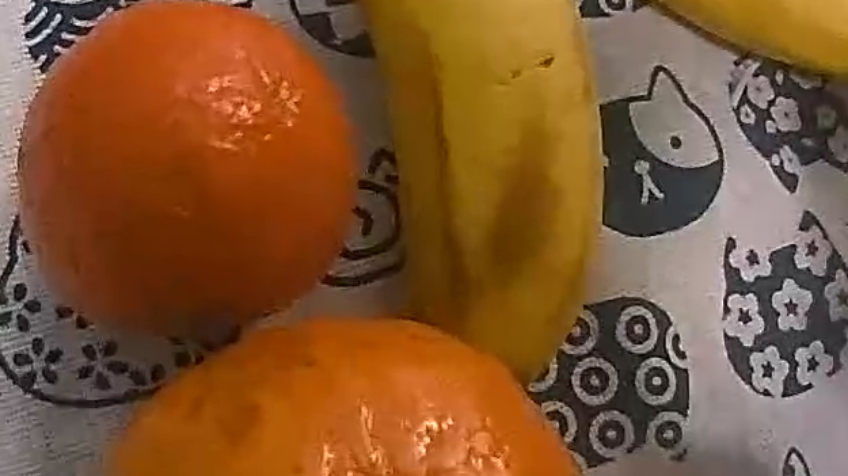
Scanning the photo from top to bottom, do you reach the long banana after the smaller orange at column 187, row 164?
no
Which way should I slide the crop box to centre the smaller orange at column 187, row 164, left or right?
left
From the camera's viewpoint, should the long banana be moved left or right to close the sideways gap to the smaller orange at column 187, row 164?
left
